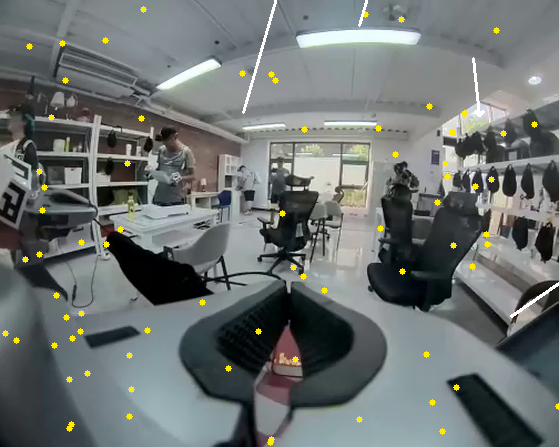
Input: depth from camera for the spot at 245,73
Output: I'd estimate 2.05 m.
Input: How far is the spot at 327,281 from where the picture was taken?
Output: I'd say 1.85 m.
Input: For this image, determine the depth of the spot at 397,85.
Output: It's about 1.80 m away.
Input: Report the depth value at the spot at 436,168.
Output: That's 3.57 m.
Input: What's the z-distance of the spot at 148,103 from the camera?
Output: Estimated at 2.23 m.
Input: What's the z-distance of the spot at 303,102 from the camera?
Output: Depth: 2.99 m.
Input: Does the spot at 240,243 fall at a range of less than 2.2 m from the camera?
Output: nope
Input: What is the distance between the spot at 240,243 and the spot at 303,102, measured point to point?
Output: Best guess: 3.17 m.
